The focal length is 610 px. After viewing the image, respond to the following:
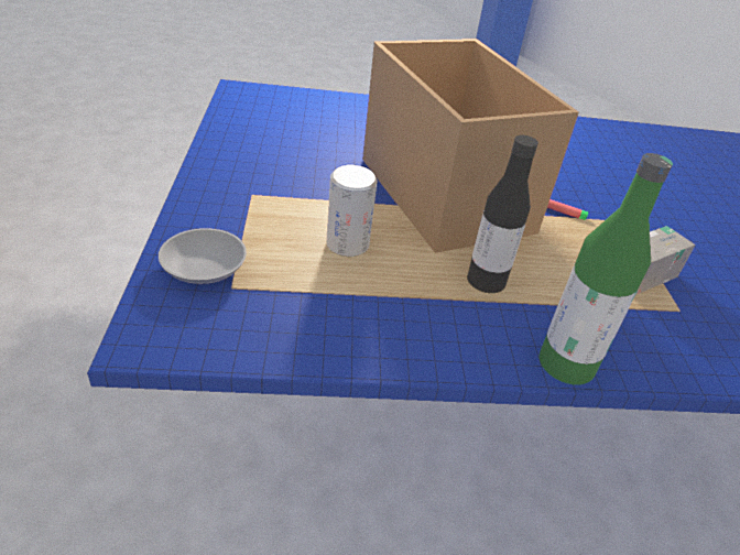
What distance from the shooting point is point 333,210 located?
87.1cm

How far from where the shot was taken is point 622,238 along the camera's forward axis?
0.634 m

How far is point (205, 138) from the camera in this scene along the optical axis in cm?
115.2

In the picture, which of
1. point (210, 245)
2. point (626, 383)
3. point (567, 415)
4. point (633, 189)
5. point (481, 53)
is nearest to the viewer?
point (633, 189)

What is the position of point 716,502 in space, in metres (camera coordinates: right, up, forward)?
(0.829, -0.540, 1.413)

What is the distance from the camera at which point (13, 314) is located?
5.491ft

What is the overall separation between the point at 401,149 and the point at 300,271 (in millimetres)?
274

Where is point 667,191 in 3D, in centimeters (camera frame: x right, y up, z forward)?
(59.5, 17.3, 118.3)

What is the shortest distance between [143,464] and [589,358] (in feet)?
3.427

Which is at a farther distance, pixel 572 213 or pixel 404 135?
pixel 572 213

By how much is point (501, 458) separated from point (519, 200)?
869mm

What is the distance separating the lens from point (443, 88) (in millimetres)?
1109

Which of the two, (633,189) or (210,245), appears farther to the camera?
(210,245)

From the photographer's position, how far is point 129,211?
2079 mm

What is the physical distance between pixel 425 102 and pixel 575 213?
0.360m

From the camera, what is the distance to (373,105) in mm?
1055

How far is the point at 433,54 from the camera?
1057 millimetres
